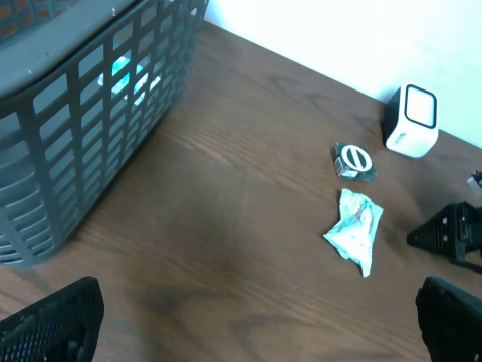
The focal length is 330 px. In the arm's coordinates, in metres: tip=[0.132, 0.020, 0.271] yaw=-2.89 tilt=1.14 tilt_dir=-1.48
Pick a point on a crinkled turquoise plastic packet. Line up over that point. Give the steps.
Crinkled turquoise plastic packet: pixel (349, 236)
Going straight down, the gripper lands: below the image
Error right in the image ≈ 0.218 m
Error up in the image ≈ 0.180 m
Image right, in the arm's axes = (cos(yaw), sin(yaw)) = (cos(-2.89), sin(-2.89)) = (-0.969, -0.249)
Image up, in the arm's axes = (-sin(yaw), cos(yaw)) = (0.249, -0.969)
Move = error right × image right + error up × image up = 0.218 × (-0.969, -0.249) + 0.180 × (0.249, -0.969) = (-0.166, -0.229) m
Target = tip + move = (0.132, 0.020) + (-0.166, -0.229) = (-0.034, -0.209) m
Length of the move = √((-0.166)² + (-0.229)²) = 0.283 m
Already lined up (within 0.02 m)? 0.283 ≥ 0.02, so no
